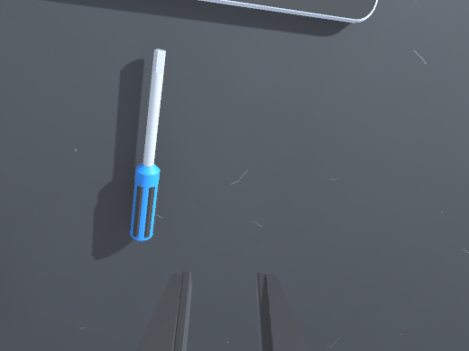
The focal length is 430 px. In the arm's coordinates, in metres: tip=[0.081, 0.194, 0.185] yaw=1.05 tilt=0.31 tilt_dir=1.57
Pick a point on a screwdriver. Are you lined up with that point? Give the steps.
Screwdriver: pixel (148, 168)
Going straight down, the gripper lands at: (170, 138)
Error right in the image ~ -0.012 m
Error up in the image ~ -0.011 m
Image right, in the arm's axes = (cos(yaw), sin(yaw)) = (cos(1.05), sin(1.05)) = (0.498, 0.867)
Image up, in the arm's axes = (-sin(yaw), cos(yaw)) = (-0.867, 0.498)
Move = error right * image right + error up * image up = -0.012 * (0.498, 0.867) + (-0.011) * (-0.867, 0.498) = (0.004, -0.016) m
Goal = tip + move = (0.081, 0.194) + (0.004, -0.016) = (0.085, 0.178) m
Length of the move = sqrt(0.004**2 + (-0.016)**2) = 0.016 m
Lined up (within 0.02 m)? 0.016 < 0.02, so yes
